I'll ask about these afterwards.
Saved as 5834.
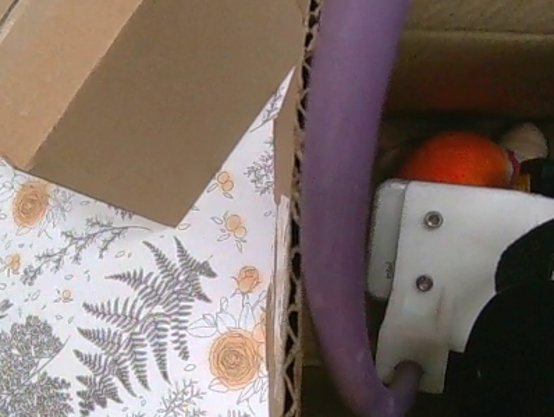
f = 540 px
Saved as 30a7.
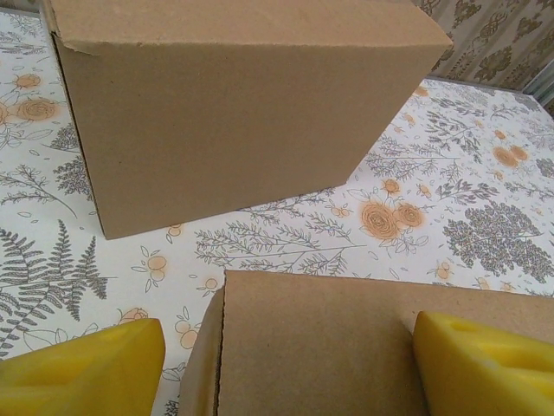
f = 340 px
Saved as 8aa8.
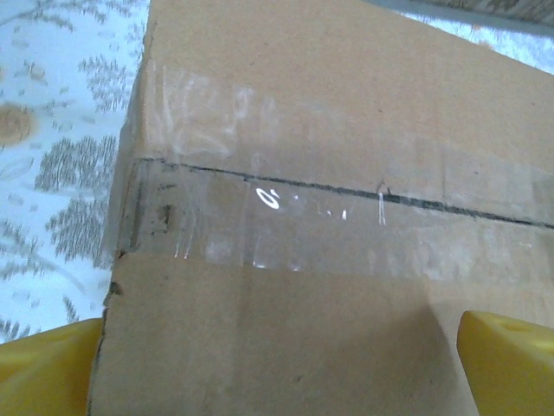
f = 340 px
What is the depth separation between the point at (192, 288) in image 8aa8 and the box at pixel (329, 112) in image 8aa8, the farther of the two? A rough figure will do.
About 23 millimeters.

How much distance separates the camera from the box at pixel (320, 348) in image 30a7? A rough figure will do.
About 87 millimeters.

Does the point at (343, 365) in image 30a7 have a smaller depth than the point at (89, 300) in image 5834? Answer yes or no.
Yes.

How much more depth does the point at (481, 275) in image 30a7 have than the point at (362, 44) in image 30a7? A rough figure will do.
About 151 millimeters.

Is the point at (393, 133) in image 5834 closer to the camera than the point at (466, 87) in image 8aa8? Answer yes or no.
No.

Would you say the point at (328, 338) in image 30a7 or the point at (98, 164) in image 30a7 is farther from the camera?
The point at (98, 164) in image 30a7.

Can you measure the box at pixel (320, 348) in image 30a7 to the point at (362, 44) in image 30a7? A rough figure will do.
About 168 millimeters.

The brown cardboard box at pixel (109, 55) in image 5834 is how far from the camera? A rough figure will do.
About 277 millimeters.

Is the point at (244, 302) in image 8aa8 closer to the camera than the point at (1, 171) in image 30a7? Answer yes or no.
Yes.

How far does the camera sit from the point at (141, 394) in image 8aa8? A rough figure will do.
About 72 millimeters.

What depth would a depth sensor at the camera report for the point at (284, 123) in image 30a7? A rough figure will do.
About 220 millimeters.

